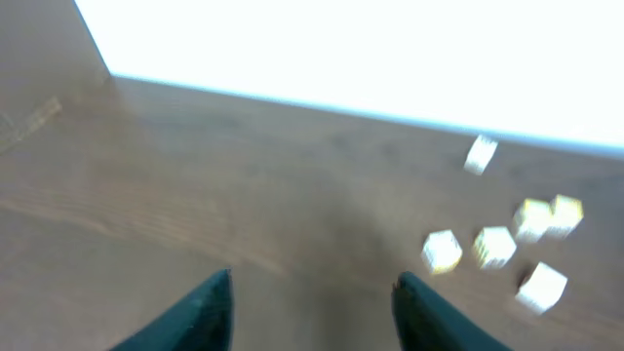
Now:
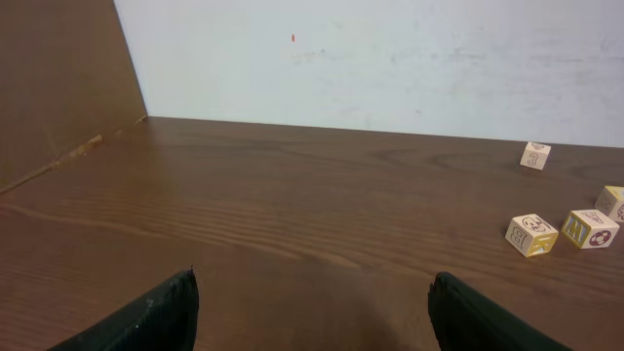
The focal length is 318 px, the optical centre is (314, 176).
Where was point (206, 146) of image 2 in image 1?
[169, 121]
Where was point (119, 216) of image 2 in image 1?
[86, 209]
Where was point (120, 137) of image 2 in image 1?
[82, 104]
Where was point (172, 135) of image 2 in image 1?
[135, 103]
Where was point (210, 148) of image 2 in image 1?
[173, 124]
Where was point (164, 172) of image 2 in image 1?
[127, 154]
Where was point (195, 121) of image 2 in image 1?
[159, 84]
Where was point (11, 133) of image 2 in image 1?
out of view
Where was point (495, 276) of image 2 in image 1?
hidden
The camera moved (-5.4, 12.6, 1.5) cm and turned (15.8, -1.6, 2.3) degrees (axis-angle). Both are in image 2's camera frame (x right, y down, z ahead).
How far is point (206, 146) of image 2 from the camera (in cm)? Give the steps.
Same point in image 1: (169, 121)
Lens distortion: small
Without the rotation = (169, 121) rotated by (-15.8, 1.6, -2.3) degrees = (180, 215)
Parallax in y = 215 − 146 = 69 px
Pixels from centre = 215 − 176 = 39 px
Depth = (focal length × move down − pixels from centre × move ahead) ÷ parallax = (318 × 12.6 − 39 × 1.5) ÷ 69 = (4006.8 − 58.5) ÷ 69 = 3948.3 ÷ 69 = 57.2 cm
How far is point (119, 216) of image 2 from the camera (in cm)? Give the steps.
Same point in image 1: (86, 209)
Lens distortion: small
Without the rotation = (86, 209) rotated by (-15.8, 1.6, -2.3) degrees = (86, 311)
Parallax in y = 311 − 216 = 95 px
Pixels from centre = 311 − 176 = 135 px
Depth = (focal length × move down − pixels from centre × move ahead) ÷ parallax = (318 × 12.6 − 135 × 1.5) ÷ 95 = (4006.8 − 202.5) ÷ 95 = 3804.3 ÷ 95 = 40.0 cm
